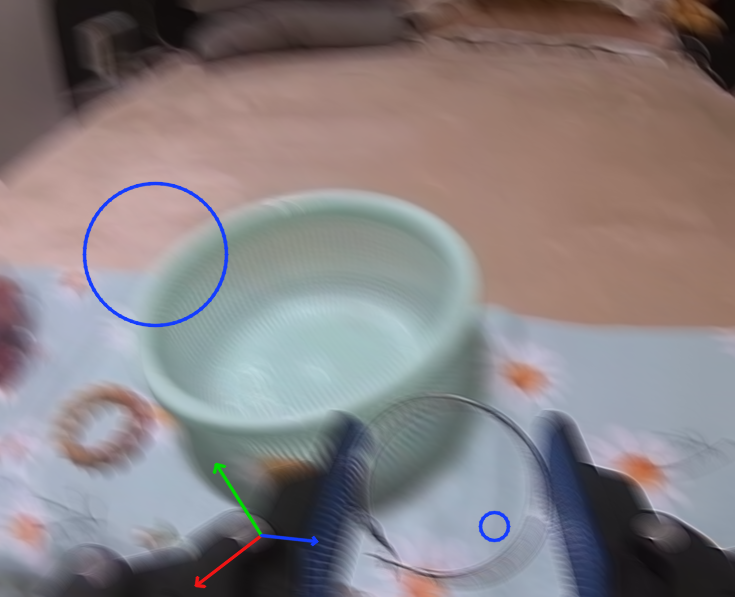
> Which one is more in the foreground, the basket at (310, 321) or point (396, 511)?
point (396, 511)
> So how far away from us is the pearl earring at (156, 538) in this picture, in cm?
26.4
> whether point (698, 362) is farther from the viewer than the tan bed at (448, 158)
No
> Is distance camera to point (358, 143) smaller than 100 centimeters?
Yes
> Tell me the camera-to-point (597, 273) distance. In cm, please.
40.1
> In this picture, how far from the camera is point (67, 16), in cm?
179.8
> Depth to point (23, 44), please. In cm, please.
171.8
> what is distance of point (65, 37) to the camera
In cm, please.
185.6
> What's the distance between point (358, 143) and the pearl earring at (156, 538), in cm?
54.9
